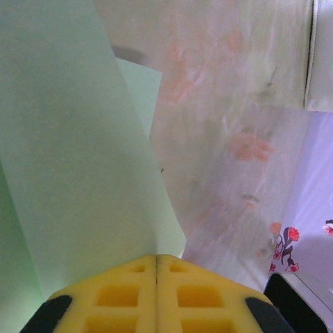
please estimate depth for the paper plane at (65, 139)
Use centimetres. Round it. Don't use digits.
Seven centimetres.

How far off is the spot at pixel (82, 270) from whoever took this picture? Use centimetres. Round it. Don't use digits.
Eight centimetres.

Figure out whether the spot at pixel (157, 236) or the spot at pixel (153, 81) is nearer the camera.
The spot at pixel (157, 236).

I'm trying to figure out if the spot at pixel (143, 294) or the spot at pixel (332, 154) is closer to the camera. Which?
The spot at pixel (143, 294).

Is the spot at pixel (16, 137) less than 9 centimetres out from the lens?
Yes.

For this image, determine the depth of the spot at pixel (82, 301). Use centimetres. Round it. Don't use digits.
Six centimetres.

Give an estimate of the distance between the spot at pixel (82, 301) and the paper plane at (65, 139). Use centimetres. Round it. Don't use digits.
Four centimetres.

